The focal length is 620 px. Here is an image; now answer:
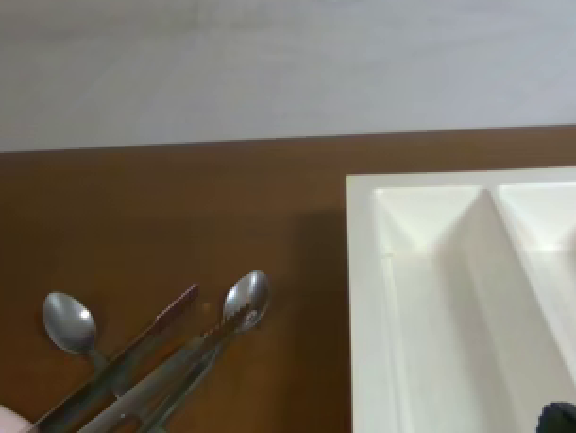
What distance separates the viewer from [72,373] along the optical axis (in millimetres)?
350

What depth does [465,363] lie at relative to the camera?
34.2cm

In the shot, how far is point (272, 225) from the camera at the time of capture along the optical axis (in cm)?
47.6

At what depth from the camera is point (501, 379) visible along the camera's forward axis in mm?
331

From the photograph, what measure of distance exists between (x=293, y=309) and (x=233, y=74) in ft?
0.957

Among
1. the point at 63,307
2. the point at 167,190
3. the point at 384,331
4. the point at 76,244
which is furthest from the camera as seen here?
the point at 167,190

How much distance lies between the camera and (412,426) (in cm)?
30.8

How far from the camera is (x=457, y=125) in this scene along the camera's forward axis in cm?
60.4

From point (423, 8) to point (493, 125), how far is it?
132 mm

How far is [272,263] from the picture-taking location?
432 mm

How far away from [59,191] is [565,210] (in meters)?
0.421

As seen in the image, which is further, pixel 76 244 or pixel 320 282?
pixel 76 244

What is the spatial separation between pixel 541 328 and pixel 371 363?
8.9 cm

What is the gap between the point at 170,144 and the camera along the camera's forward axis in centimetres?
63.2

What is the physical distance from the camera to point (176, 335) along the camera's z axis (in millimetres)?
372

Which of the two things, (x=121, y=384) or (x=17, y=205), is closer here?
(x=121, y=384)

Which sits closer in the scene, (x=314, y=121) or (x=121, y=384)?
(x=121, y=384)

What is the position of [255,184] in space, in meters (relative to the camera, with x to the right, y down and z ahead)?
(-0.029, -0.028, 0.538)

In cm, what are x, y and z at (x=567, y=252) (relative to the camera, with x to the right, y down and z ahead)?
(18.5, 2.4, 41.9)

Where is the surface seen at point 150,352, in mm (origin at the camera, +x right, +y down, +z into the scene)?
(-83, 81, 360)

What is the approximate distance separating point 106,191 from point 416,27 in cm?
31.8

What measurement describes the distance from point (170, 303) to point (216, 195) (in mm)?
147

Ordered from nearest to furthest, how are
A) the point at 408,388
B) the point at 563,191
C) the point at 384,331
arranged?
the point at 384,331 → the point at 408,388 → the point at 563,191
